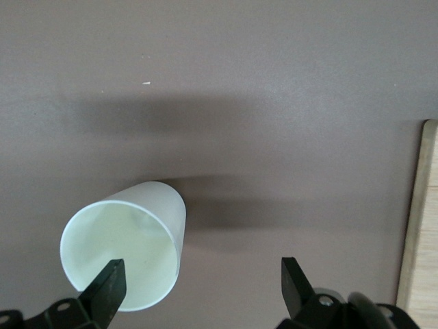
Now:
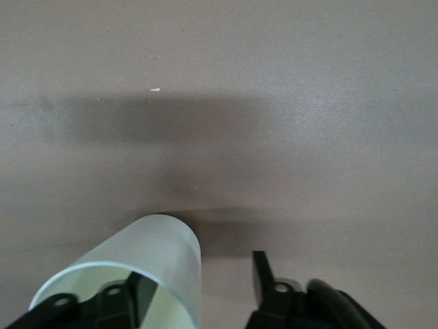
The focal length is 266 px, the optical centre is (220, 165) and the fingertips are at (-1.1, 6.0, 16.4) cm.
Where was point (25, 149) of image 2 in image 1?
[46, 132]
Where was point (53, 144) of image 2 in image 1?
[68, 128]
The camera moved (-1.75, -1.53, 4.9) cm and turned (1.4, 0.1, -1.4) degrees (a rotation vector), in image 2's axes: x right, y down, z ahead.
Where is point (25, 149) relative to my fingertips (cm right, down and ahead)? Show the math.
Match in image 1: (46, 132)
Lens distortion: small
Corrected for the turn = (46, 132) rotated by (-1.4, -0.1, 1.4) degrees = (47, 134)
Disparity in x = 47 − 25 = 22 px
Pixels from centre = 47 − 220 = -173 px
Depth = (focal length × move right − pixels from centre × move ahead) / disparity = (266 × (-1.75) − (-173) × 4.9) / 22 = (-465.5 − (-847.7)) / 22 = 382.2 / 22 = 17.4 cm
Right of the camera ≈ -12.9 cm
Down from the camera ≈ -1.1 cm
Offset = (right, down, depth) − fingertips = (-12.9, -1.1, 17.4) − (-1.1, 6.0, 16.4) = (-11.8, -7.1, 1.0) cm
Between the fingers? no
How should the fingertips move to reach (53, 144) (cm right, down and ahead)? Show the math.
Match in image 1: (68, 128)
Lens distortion: small
Corrected for the turn = (68, 128) rotated by (-1.4, -0.1, 1.4) degrees = (69, 131)
Disparity in x = 69 − 53 = 16 px
Pixels from centre = 69 − 220 = -151 px
Depth = (focal length × move right − pixels from centre × move ahead) / disparity = (266 × (-1.75) − (-151) × 4.9) / 16 = (-465.5 − (-739.9)) / 16 = 274.4 / 16 = 17.1 cm
Right of the camera ≈ -10.9 cm
Down from the camera ≈ -1.3 cm
Offset = (right, down, depth) − fingertips = (-10.9, -1.3, 17.1) − (-1.1, 6.0, 16.4) = (-9.8, -7.3, 0.7) cm
Between the fingers? no
